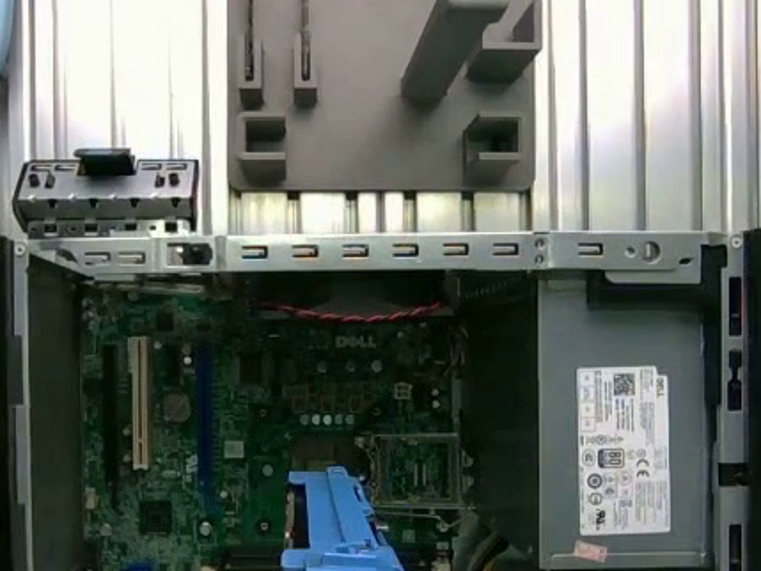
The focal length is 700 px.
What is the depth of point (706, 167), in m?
0.483
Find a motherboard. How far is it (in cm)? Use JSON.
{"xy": [217, 394], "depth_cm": 46.2}
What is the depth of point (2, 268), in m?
0.306
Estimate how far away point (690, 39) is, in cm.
48.3
